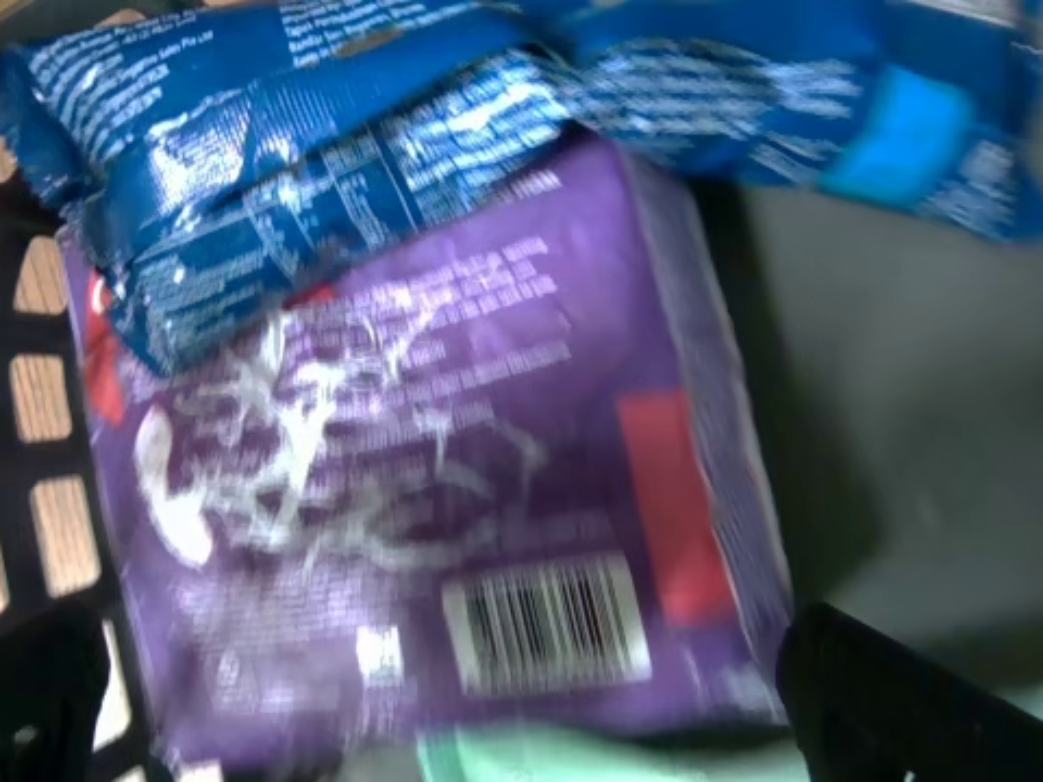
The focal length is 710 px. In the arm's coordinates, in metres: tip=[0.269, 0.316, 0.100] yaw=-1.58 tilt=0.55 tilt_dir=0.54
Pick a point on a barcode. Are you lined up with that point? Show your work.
Barcode: at (546, 628)
Spot straight below the gripper: (478, 592)
Gap right in the picture ≈ 0.011 m
Gap up in the picture ≈ -0.005 m
Picture right, in the arm's axes = (cos(yaw), sin(yaw)) = (cos(-1.58), sin(-1.58)) = (-0.009, -1.000)
Picture up, in the arm's axes = (-sin(yaw), cos(yaw)) = (1.000, -0.009)
Move = gap right × picture right + gap up × picture up = 0.011 × (-0.009, -1.000) + (-0.005) × (1.000, -0.009) = (-0.005, -0.011) m
New position = tip + move = (0.269, 0.316) + (-0.005, -0.011) = (0.264, 0.305) m
Length of the move = √((-0.005)² + (-0.011)²) = 0.012 m
Lined up (within 0.02 m)? 0.012 < 0.02, so yes
